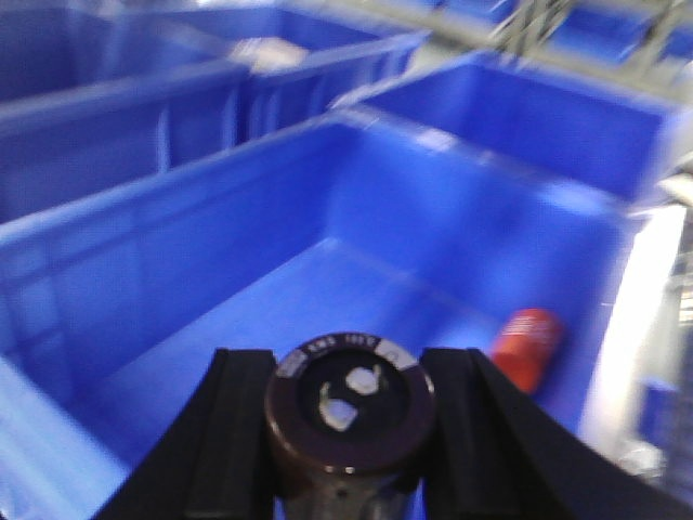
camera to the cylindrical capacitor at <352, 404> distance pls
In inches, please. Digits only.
3.5

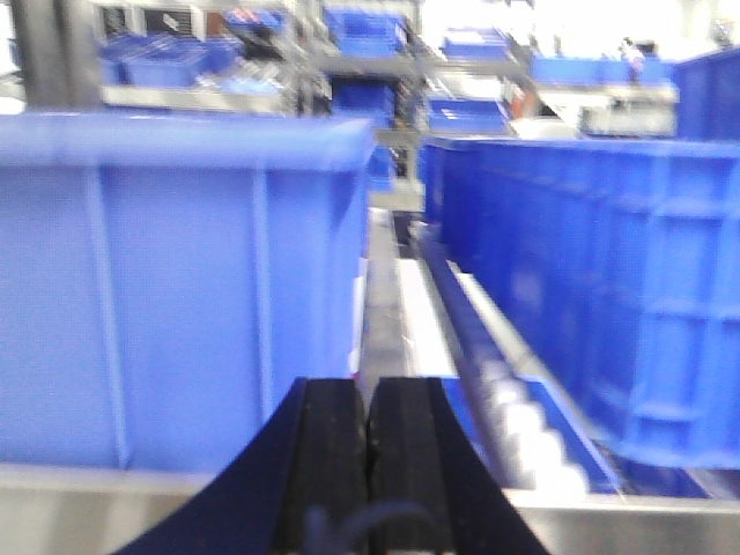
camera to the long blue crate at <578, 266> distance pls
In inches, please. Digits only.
13.3

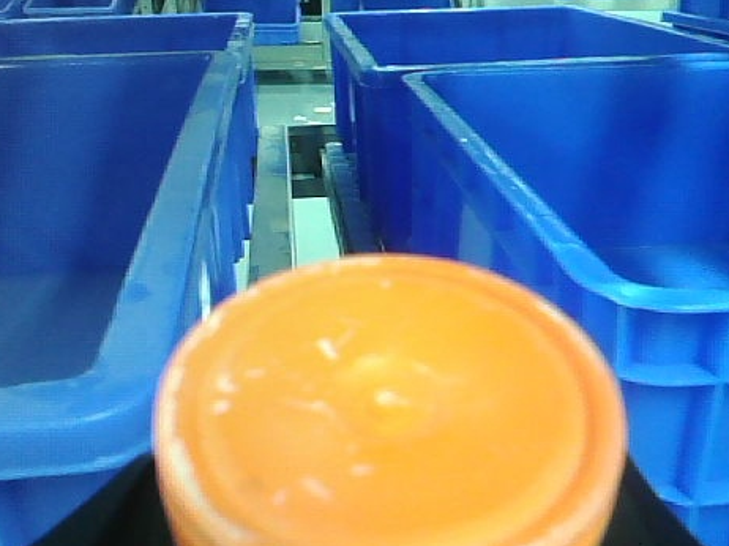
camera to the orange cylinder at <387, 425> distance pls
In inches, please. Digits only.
3.1

